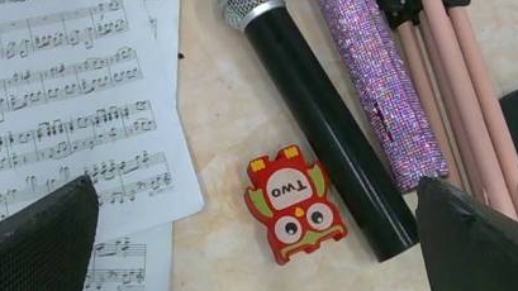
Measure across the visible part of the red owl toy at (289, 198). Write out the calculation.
Actual span ~ 6.4 cm
Edge pixels: (273, 159), (311, 250)
Span in the image = sqrt((311 - 273)**2 + (250 - 159)**2) = 99 px
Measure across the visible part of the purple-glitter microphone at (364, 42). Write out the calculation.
Actual span ~ 3.9 cm
Edge pixels: (341, 53), (391, 31)
Span in the image = sqrt((391 - 341)**2 + (53 - 31)**2) = 55 px
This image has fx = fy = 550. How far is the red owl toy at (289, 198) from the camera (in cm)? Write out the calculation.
Distance from the camera = focal length * actual span / span in the image = 550 * 6.4 / 99 = 35.6 cm
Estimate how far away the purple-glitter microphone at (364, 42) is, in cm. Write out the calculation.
Distance from the camera = focal length * actual span / span in the image = 550 * 3.9 / 55 = 39.0 cm
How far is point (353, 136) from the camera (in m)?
0.362
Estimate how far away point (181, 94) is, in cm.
39.7
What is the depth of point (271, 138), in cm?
39.2
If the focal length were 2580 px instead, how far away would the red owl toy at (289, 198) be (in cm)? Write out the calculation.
Distance from the camera = focal length * actual span / span in the image = 2580 * 6.4 / 99 = 166.8 cm
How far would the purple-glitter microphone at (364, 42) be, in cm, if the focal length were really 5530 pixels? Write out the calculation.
Distance from the camera = focal length * actual span / span in the image = 5530 * 3.9 / 55 = 392.1 cm
